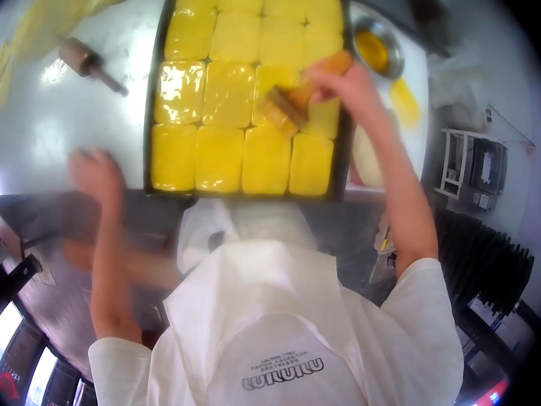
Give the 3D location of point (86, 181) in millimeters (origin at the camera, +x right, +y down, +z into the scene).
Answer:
(-375, -41, 300)

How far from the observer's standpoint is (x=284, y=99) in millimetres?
354

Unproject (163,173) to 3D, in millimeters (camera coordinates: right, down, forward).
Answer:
(-212, -58, 370)

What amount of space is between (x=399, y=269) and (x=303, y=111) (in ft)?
1.08

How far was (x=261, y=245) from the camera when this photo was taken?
311 mm

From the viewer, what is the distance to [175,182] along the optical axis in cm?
38.4

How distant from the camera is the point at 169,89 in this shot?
32.2cm

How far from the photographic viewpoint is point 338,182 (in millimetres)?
431

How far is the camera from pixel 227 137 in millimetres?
383

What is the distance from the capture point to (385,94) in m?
0.51

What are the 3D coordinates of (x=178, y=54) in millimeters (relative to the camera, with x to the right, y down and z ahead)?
(-170, -288, 296)

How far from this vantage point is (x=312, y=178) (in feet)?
1.46

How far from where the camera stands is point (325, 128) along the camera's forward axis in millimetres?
412
